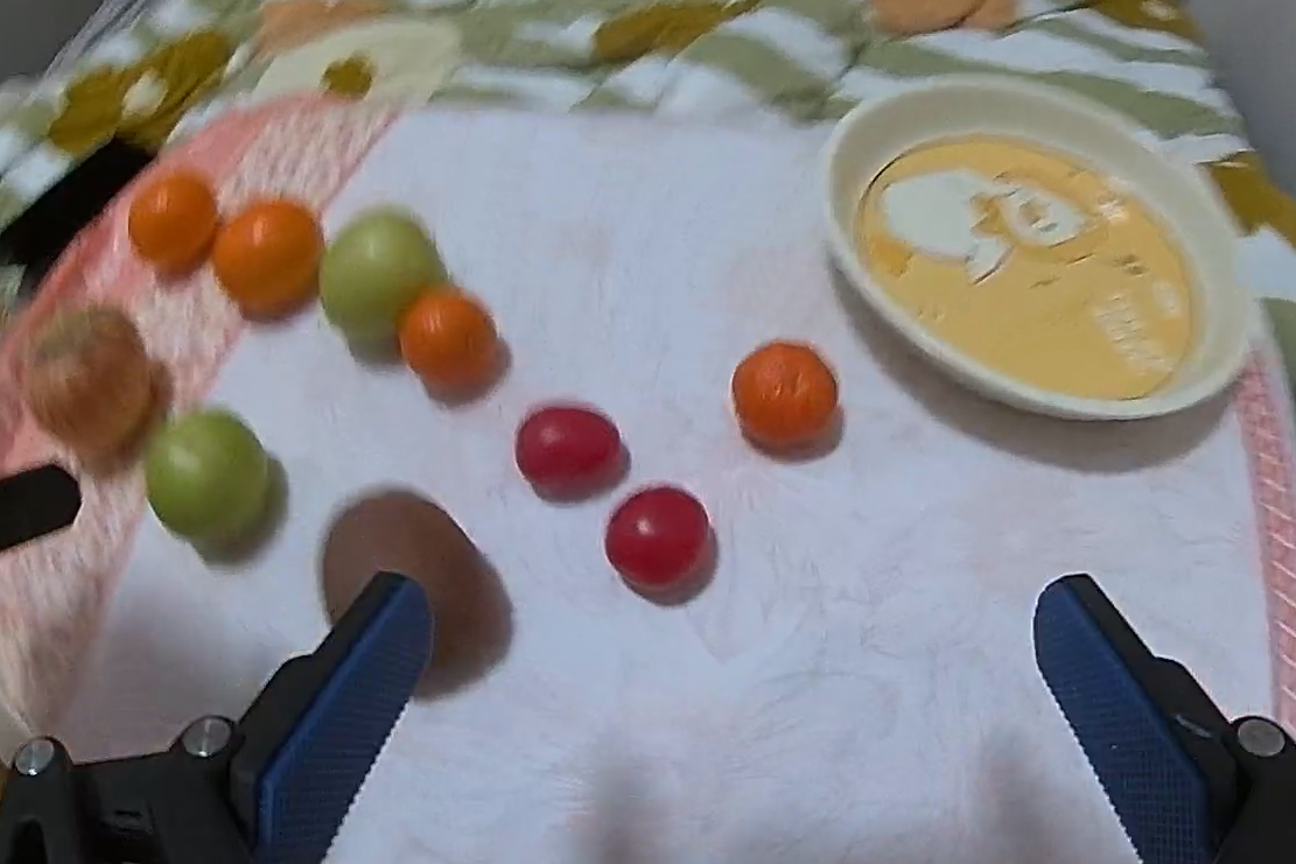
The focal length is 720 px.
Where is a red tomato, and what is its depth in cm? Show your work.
Position in the image: (658, 535)
Edges: (621, 575), (696, 500)
Size in the image = sqrt((696 - 621)**2 + (575 - 500)**2) = 106 px
Physical size ~ 3.1 cm
Depth = focal length * physical size / size in the image = 720 * 3.1 / 106 = 21.1 cm
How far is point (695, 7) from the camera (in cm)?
74.3
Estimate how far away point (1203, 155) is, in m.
0.60
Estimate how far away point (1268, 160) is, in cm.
78.9
